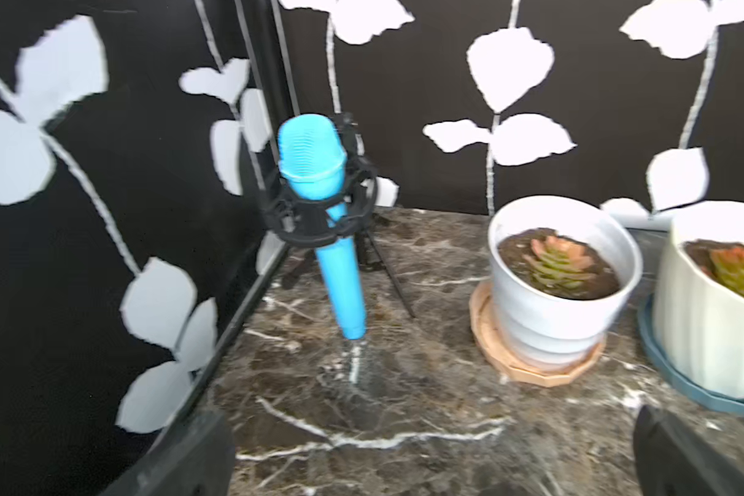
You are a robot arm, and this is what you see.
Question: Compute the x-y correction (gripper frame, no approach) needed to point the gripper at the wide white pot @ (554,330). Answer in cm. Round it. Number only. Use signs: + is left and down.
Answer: (-10, +16)

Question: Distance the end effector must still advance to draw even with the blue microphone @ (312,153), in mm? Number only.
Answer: 221

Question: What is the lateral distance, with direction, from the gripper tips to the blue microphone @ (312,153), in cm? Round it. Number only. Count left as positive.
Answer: +9

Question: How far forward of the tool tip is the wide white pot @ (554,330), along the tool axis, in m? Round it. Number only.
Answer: 0.20

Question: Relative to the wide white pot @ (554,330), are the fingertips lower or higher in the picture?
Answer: lower

